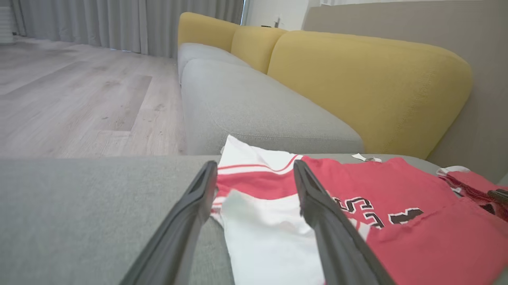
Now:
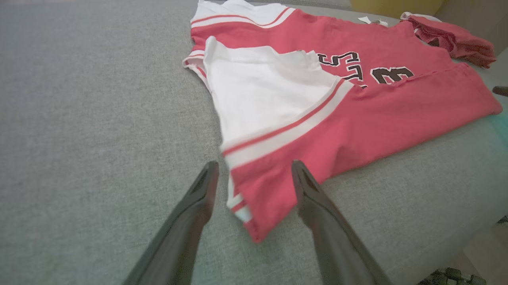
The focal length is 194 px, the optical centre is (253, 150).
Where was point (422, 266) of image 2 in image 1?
out of view
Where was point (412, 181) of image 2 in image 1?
out of view
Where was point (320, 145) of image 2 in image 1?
out of view
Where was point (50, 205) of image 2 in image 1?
out of view
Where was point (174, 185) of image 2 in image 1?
out of view
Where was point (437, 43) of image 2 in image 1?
[490, 209]
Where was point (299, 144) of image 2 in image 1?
out of view
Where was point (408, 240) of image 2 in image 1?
out of view
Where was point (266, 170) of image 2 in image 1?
out of view
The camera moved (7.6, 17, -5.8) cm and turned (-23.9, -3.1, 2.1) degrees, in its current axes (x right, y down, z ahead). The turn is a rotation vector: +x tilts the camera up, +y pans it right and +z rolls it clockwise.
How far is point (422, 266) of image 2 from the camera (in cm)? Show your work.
Match in image 1: out of view, so can't triangulate
Depth by eye ~ 14.4 cm
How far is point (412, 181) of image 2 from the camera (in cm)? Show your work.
Match in image 1: out of view, so can't triangulate
Depth by eye ~ 17.3 cm
